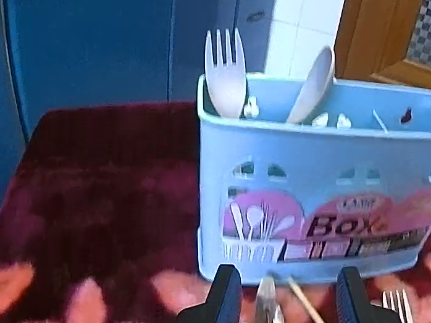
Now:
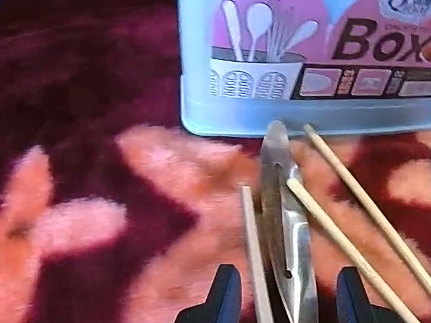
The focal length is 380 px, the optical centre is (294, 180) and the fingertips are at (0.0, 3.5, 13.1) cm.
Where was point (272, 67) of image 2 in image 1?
[264, 243]
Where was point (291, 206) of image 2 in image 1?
out of view
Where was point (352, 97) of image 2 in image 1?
[322, 259]
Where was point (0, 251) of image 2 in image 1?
out of view
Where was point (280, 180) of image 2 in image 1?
[268, 319]
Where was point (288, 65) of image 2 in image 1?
[274, 241]
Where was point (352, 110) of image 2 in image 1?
[323, 266]
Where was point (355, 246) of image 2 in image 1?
out of view
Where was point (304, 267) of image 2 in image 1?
out of view
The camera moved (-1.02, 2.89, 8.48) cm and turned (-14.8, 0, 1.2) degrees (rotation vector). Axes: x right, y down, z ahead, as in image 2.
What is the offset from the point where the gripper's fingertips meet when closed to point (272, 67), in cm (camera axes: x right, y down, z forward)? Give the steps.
Same point in image 1: (264, 243)
Lens distortion: small
Without the rotation = (264, 243) rotated by (14.8, 0, -1.2) degrees = (265, 145)
Parallax in y = 145 - 67 = 78 px
Pixels from centre = 145 - 180 = -35 px
Depth = (focal length · move down - pixels from centre · move ahead) / parallax = (380 · 2.89 - (-35) · 8.48) / 78 = (1098.2 - (-296.8)) / 78 = 1395 / 78 = 17.9 cm
Right of the camera ≈ -1.0 cm
Down from the camera ≈ -5.5 cm
Offset = (right, down, depth) - fingertips = (-1.0, -5.5, 17.9) - (0.0, 3.5, 13.1) = (-1.0, -9.0, 4.8) cm
Would the fingertips close on that exact spot? no
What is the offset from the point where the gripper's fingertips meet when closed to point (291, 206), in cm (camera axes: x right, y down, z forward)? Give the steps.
Same point in image 1: out of view, so can't triangulate
Depth ≈ 17.1 cm
Right of the camera = (x - centre x) · depth / focal length = (291 - 294) · 17.1 / 380 = -0.1 cm
Down from the camera = (y - centre y) · depth / focal length = (206 - 180) · 17.1 / 380 = 1.2 cm
Offset = (right, down, depth) - fingertips = (-0.1, 1.2, 17.1) - (0.0, 3.5, 13.1) = (-0.1, -2.3, 4.0) cm
Would the fingertips close on that exact spot? no
